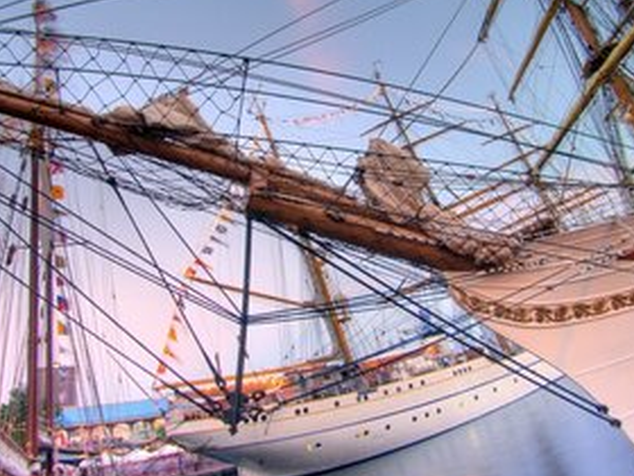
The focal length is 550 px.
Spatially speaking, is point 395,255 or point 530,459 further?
point 530,459

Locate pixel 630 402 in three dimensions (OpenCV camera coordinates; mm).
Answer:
(5685, 2958, 9541)

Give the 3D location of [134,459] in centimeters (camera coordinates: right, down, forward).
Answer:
(-1289, 1589, 4032)

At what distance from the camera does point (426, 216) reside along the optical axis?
7.58 m

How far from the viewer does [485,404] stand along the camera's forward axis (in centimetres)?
3664

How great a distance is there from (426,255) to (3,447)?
14.0 meters

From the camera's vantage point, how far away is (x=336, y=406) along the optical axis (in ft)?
90.9

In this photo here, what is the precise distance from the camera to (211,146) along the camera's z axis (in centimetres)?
635

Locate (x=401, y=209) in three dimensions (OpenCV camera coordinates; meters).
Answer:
(1.21, -0.39, 7.54)

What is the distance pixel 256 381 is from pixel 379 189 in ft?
106

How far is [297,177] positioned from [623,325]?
686cm

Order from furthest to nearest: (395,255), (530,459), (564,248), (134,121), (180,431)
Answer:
(180,431) → (530,459) → (564,248) → (395,255) → (134,121)

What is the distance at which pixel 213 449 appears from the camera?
1060 inches

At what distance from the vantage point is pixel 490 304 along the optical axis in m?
9.14

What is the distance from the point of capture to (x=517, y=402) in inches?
1714

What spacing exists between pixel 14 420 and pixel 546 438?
180 feet

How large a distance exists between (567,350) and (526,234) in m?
2.12

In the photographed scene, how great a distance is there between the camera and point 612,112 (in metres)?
16.2

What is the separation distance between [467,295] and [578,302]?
2.09m

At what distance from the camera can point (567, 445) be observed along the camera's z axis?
63.1 feet

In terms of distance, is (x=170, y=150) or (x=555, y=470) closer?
(x=170, y=150)

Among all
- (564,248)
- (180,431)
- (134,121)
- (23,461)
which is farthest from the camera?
(180,431)

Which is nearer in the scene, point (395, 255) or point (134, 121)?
point (134, 121)
